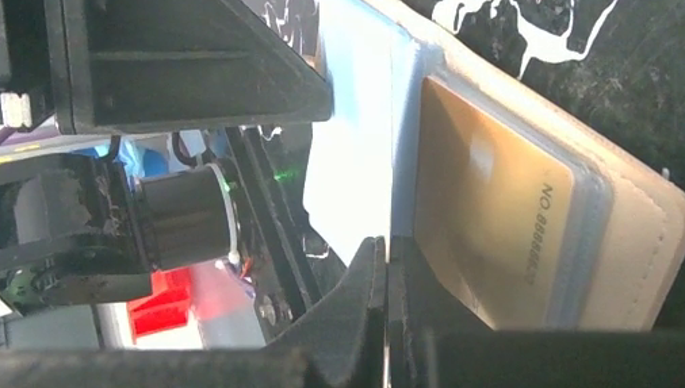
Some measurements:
What distance separates the point at (x=233, y=195) from the camera? Don't use digits.
Answer: thirty-eight centimetres
Farther one, the point at (x=330, y=72) or the point at (x=489, y=175)?
Answer: the point at (x=330, y=72)
distance camera the point at (x=191, y=244)
Don't use digits.
Answer: thirty-eight centimetres
Who is nearer to the camera, the point at (x=130, y=261) or the point at (x=347, y=72)?
Answer: the point at (x=347, y=72)
the depth at the point at (x=217, y=112)? Don't use digits.
Answer: twenty centimetres
Can you estimate how far the point at (x=130, y=261) is from the point at (x=330, y=72)? Don't use digits.
Answer: twenty centimetres
